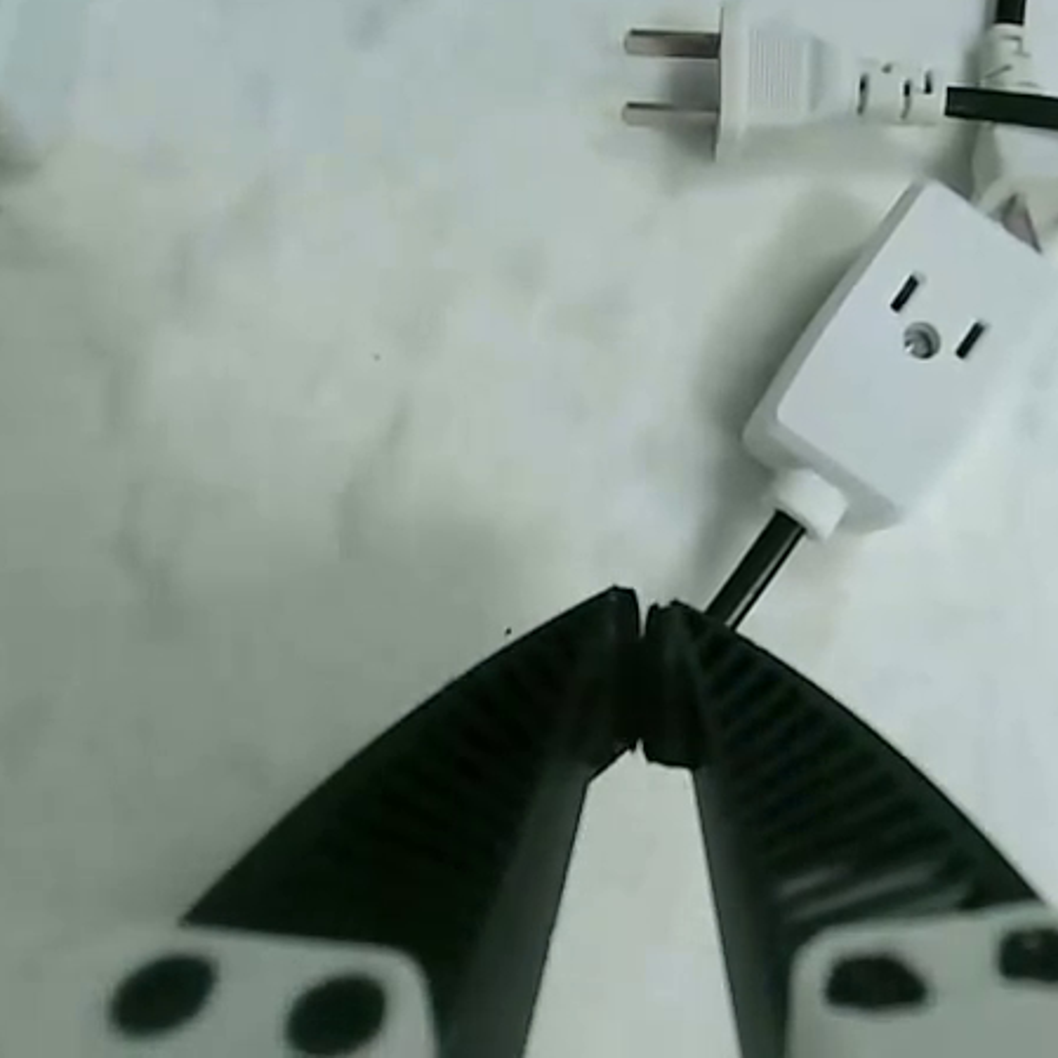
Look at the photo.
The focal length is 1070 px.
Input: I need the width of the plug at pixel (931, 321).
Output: About 29 millimeters
